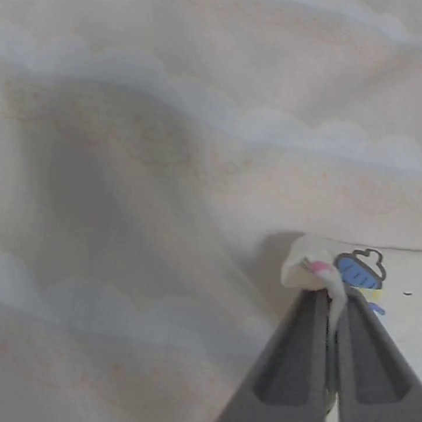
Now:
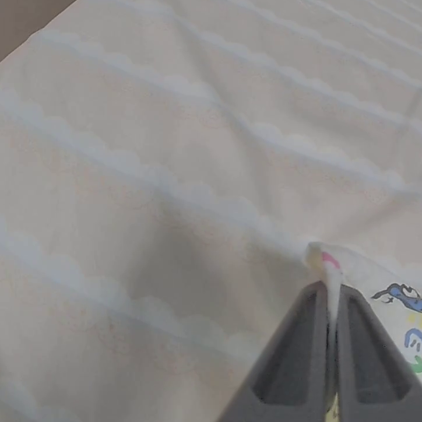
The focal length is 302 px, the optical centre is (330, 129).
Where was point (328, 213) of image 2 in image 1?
[298, 71]
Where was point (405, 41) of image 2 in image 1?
out of view
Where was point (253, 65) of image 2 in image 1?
out of view
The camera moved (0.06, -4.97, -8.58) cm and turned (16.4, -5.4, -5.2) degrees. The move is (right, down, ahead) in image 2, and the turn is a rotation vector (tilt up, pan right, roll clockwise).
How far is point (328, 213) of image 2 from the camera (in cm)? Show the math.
Same point in image 1: (298, 71)
Lens distortion: small
Corrected for the turn = (298, 71) rotated by (-16.4, 5.4, 5.2) degrees = (328, 157)
Disparity in y = 157 - 213 = -56 px
Pixels from centre = 157 - 129 = 28 px
Depth = (focal length * move down - pixels from centre * move ahead) / disparity = (302 * (-4.97) - 28 * (-8.58)) / (-56) = (-1500.94 - (-240.24)) / (-56) = -1260.7 / (-56) = 22.5 cm
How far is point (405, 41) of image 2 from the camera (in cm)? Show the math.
Same point in image 1: out of view, so can't triangulate
Depth by eye: about 42.2 cm
